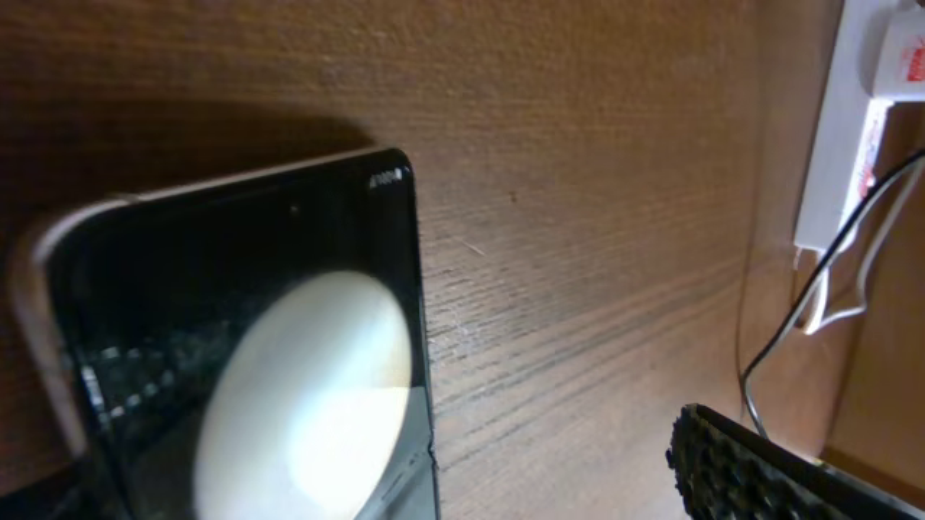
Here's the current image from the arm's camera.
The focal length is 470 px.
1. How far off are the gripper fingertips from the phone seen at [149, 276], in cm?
6.1 cm away.
